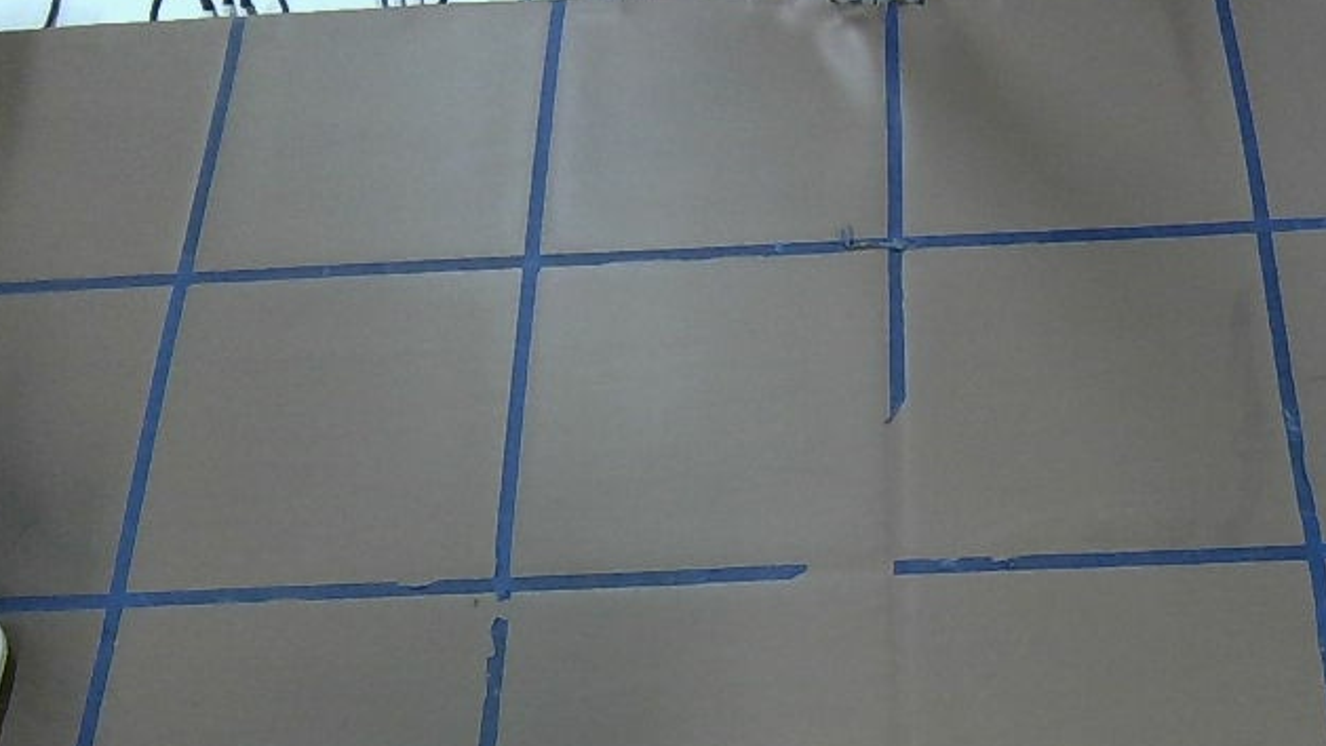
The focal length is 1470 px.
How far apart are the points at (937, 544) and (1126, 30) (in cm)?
42.5
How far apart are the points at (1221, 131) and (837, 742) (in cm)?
50.1
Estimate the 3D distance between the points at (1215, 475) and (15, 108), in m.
0.90
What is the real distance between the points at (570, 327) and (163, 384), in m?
0.27
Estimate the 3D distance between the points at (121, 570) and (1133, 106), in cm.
72.9
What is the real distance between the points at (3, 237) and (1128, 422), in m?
0.79
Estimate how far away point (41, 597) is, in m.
0.91
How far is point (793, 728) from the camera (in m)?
0.84
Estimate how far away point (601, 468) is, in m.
0.93
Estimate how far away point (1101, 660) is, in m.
0.85
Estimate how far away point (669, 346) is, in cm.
95.5
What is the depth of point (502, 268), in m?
0.99
